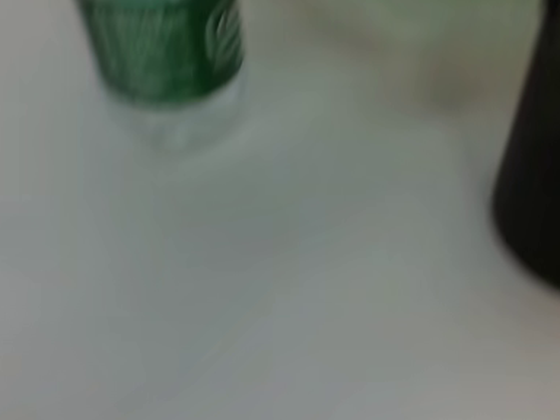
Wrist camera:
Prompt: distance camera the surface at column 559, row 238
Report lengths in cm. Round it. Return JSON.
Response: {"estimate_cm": 30}

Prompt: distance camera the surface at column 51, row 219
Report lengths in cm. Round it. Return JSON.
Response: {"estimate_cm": 34}

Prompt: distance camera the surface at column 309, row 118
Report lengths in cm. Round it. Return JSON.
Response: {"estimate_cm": 37}

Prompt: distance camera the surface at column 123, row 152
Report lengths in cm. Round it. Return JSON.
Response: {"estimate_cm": 36}

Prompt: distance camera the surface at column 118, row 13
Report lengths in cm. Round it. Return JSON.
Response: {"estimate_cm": 30}

